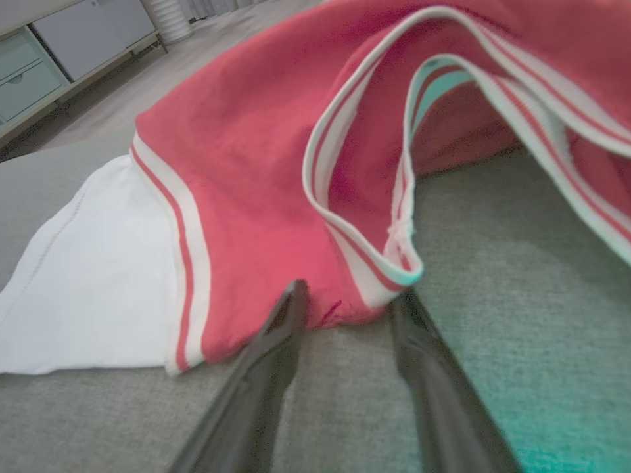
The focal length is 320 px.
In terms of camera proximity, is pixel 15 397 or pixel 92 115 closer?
pixel 15 397

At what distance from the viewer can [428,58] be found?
0.116 meters

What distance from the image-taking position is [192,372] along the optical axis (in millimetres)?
104

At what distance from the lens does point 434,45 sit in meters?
0.114

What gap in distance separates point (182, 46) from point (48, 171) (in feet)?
9.424

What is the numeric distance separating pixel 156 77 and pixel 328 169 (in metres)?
2.526

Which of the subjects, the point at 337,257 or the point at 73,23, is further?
the point at 73,23

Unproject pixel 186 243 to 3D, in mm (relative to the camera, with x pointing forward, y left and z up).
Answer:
(145, 55, -3)

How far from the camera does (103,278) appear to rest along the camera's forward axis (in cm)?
14.9

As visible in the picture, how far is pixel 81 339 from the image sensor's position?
12.8 cm

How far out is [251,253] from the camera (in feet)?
0.430

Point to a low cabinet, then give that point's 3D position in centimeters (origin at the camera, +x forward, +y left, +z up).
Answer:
[8, 72], at (170.6, 151.2, 80.8)

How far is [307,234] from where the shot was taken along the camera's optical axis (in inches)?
5.11

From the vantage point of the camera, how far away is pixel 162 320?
0.121 m

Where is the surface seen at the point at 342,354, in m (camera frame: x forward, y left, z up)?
(0.092, -0.008, -0.034)

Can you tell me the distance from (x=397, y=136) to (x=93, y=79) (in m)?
2.653

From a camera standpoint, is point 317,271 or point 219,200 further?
point 219,200

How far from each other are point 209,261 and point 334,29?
10.3 centimetres
